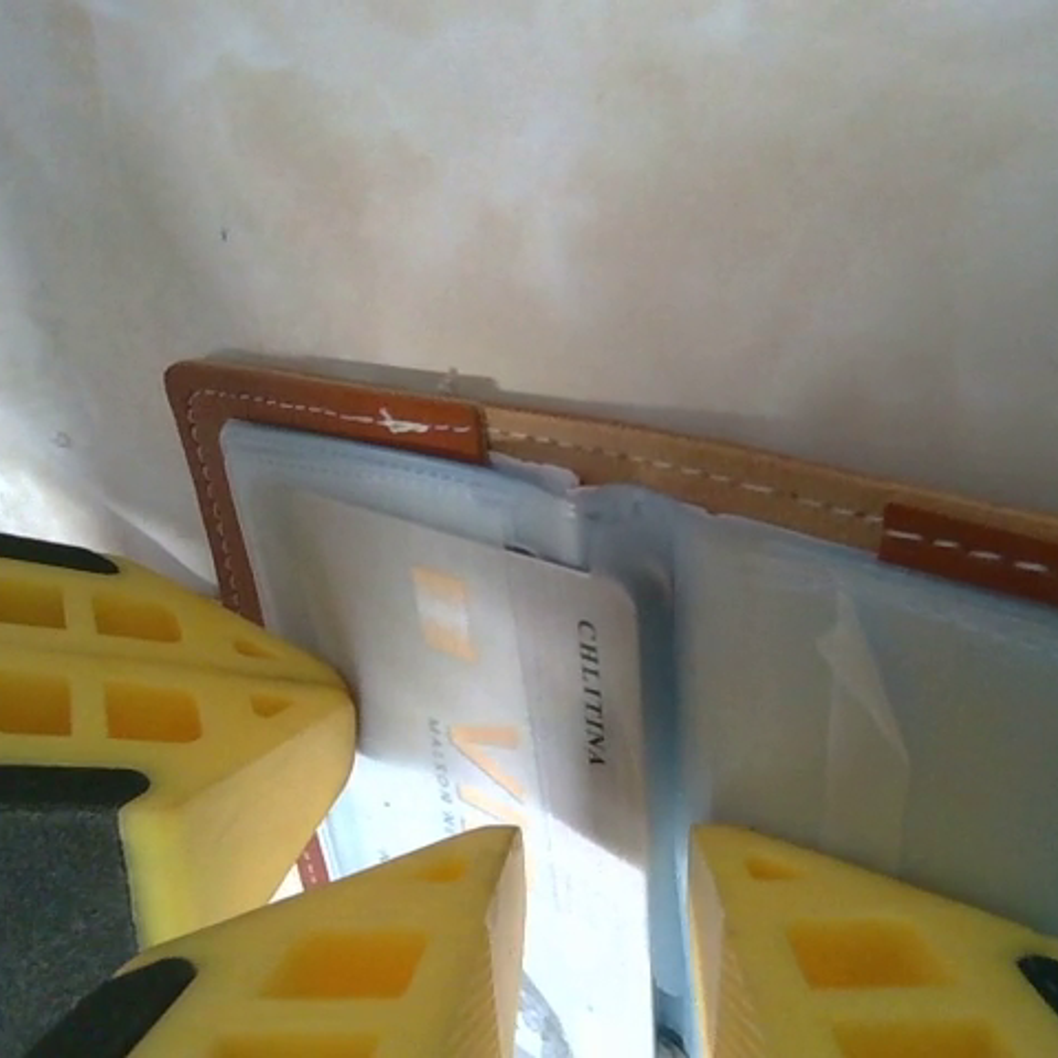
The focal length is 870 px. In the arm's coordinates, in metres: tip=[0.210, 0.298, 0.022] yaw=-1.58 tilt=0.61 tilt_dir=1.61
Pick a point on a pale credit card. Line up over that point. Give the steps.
Pale credit card: pixel (492, 660)
Spot straight below the gripper: (629, 841)
Error right in the picture ≈ -0.019 m
Error up in the picture ≈ 0.017 m
Picture right, in the arm's axes = (cos(yaw), sin(yaw)) = (cos(-1.58), sin(-1.58)) = (-0.009, -1.000)
Picture up, in the arm's axes = (-sin(yaw), cos(yaw)) = (1.000, -0.009)
Move = error right * picture right + error up * picture up = -0.019 * (-0.009, -1.000) + 0.017 * (1.000, -0.009) = (0.017, 0.019) m
Goal = tip + move = (0.210, 0.298) + (0.017, 0.019) = (0.227, 0.317) m
Distance to move = sqrt(0.017^2 + 0.019^2) = 0.025 m
Lined up before moving (within 0.02 m)? 0.025 >= 0.02, so no
